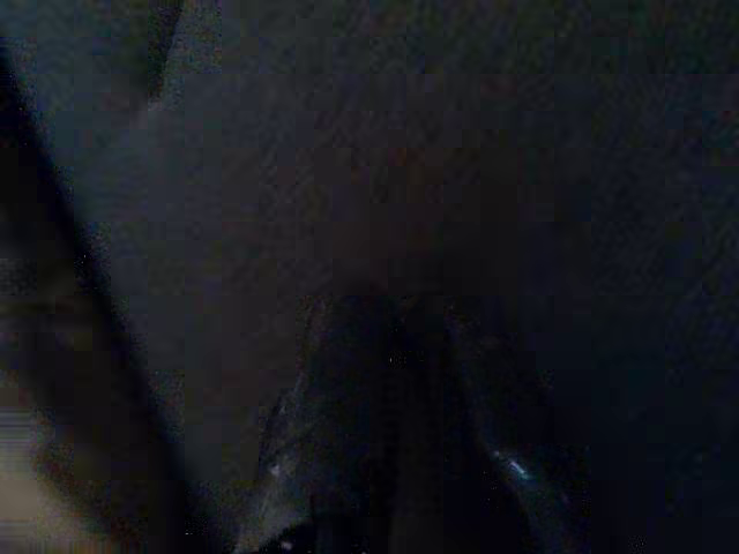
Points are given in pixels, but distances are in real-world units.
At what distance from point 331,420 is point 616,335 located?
0.185ft

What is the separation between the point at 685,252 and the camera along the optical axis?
0.277ft

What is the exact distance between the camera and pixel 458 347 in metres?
0.076

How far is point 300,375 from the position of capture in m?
0.063

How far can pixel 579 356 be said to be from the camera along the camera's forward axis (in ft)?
0.260

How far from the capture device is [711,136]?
78 millimetres

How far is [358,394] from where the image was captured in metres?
0.061

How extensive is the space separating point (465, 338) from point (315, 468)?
0.110ft

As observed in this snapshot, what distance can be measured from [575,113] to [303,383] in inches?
2.24

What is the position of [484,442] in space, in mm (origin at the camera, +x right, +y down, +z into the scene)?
(17, 24, 64)

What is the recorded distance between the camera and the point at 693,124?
6.7cm

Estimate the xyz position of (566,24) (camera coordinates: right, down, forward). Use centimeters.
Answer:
(3.0, -3.7, 6.7)

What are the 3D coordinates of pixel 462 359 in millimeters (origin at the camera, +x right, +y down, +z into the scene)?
(15, 14, 73)

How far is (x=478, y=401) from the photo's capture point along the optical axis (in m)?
0.066

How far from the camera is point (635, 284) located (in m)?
0.085
